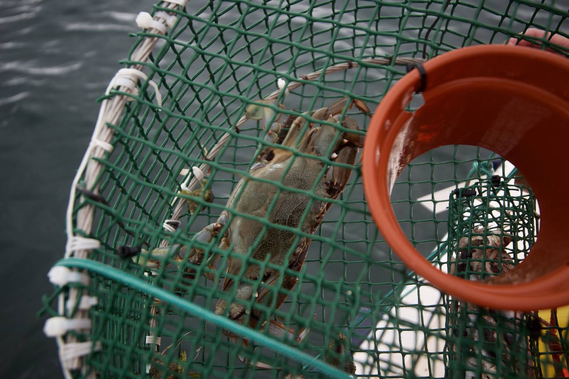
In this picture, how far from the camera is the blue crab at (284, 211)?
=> 30.8 cm
